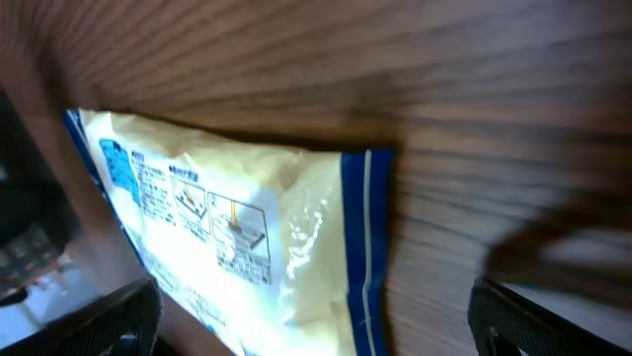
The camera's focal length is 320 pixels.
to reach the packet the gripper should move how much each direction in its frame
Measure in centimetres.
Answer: 2.3 left, 0.6 up, 3.2 forward
